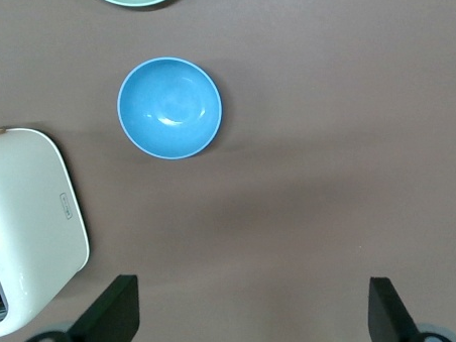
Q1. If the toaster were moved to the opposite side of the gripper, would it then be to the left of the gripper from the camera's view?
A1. no

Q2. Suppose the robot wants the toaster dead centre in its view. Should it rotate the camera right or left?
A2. left

